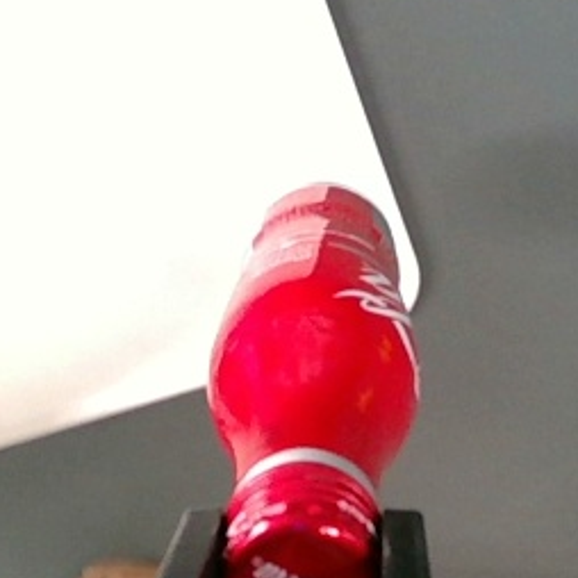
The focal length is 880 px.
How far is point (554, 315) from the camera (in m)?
0.455
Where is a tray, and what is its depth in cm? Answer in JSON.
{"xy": [39, 144], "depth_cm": 43.8}
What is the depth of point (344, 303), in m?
0.185
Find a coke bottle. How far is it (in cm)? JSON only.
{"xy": [315, 358], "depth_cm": 17.3}
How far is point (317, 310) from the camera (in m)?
0.181
